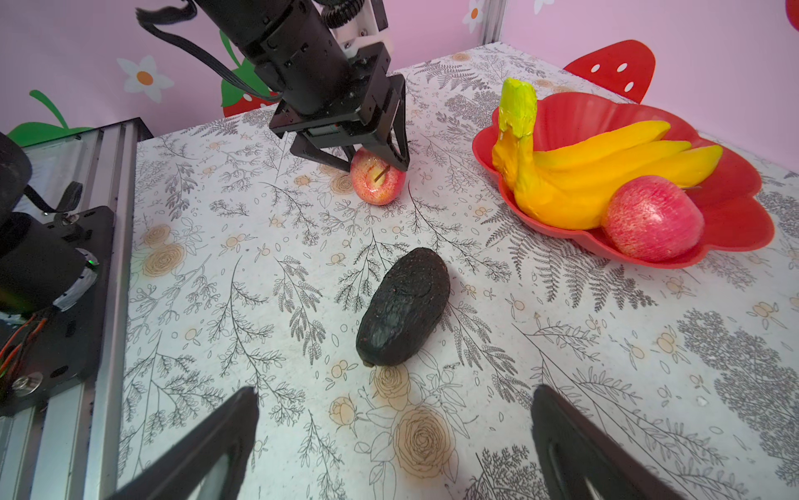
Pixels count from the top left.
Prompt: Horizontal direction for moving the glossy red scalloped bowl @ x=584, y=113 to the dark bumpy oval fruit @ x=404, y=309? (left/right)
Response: left

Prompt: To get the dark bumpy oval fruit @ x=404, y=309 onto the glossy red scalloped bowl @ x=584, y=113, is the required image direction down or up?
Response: up

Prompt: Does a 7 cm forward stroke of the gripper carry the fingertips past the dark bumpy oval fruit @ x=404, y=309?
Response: no

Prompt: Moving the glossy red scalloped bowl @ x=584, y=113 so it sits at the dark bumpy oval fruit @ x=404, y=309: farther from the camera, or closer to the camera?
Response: closer

